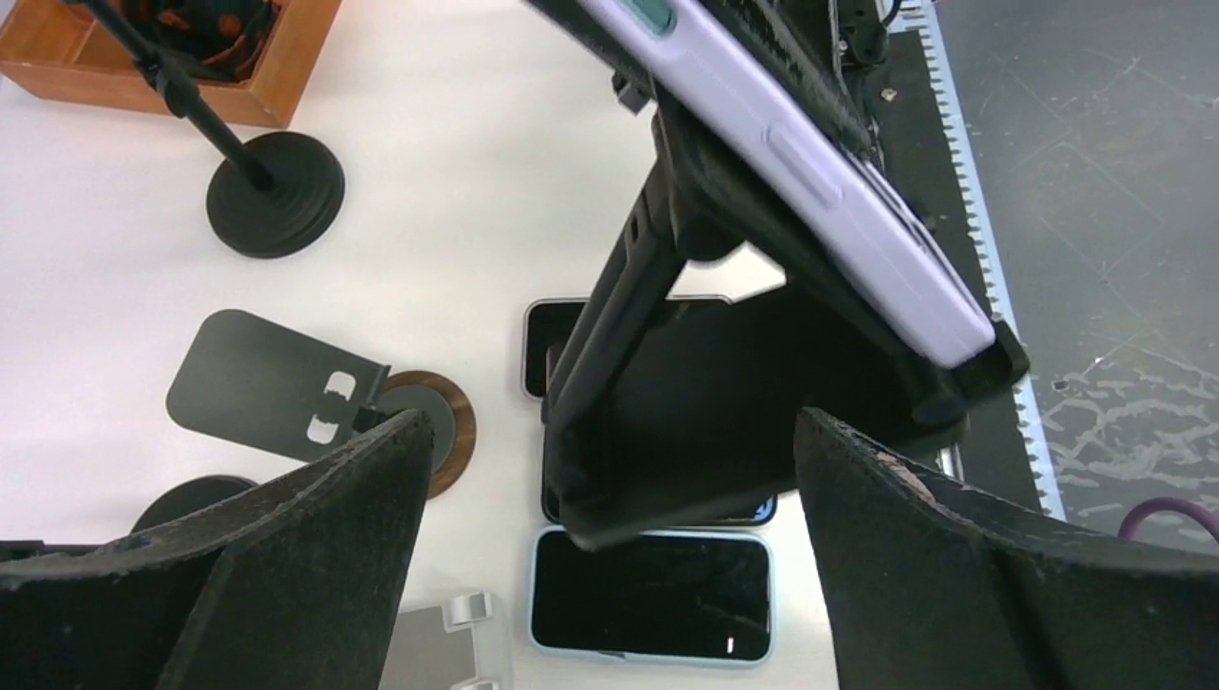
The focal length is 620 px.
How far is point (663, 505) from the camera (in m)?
0.18
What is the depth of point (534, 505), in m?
0.41
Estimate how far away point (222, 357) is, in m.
0.33
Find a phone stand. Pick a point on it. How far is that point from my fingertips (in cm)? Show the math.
Where the fingertips would meet: at (611, 425), depth ~ 14.9 cm
Phone stand: at (272, 391), depth ~ 34.3 cm
Ahead = object depth - fingertip depth = 34.3 - 14.9 = 19.4 cm
Right of the fingertips ~ -19.1 cm
Down from the fingertips ~ 0.6 cm
Distance = sqrt(ahead**2 + right**2 + down**2) = sqrt(19.4**2 + (-19.1)**2 + 0.6**2) = 27.2 cm
